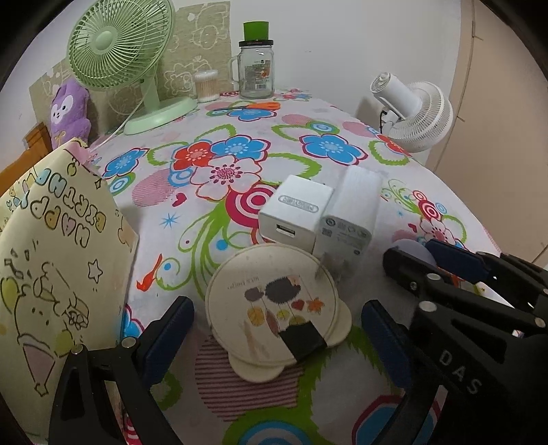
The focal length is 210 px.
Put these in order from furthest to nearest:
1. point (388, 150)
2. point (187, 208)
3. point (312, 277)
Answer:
point (388, 150) → point (187, 208) → point (312, 277)

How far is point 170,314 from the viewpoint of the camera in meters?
0.089

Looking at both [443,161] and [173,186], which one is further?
[443,161]

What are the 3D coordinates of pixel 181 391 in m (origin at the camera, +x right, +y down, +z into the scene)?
(-0.051, 0.081, 0.083)

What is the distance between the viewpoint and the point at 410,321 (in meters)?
0.106

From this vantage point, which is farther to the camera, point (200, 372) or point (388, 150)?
point (388, 150)

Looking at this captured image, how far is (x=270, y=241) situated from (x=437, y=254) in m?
0.124

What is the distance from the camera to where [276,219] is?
0.127m

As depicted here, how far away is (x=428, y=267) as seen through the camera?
8.7cm

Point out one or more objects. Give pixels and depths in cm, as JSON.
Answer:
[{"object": "round cream coaster", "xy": [274, 305], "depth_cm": 10.8}]

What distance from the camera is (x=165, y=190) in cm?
18.3

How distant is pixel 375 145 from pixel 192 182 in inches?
9.37

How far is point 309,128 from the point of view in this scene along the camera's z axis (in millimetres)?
269

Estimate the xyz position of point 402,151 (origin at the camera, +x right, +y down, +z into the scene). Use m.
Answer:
(0.182, -0.126, 0.245)

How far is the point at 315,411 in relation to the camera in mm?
79

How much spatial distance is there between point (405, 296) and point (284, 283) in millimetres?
82

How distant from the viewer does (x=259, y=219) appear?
134 millimetres

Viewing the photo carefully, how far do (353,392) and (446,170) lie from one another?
1.247 meters
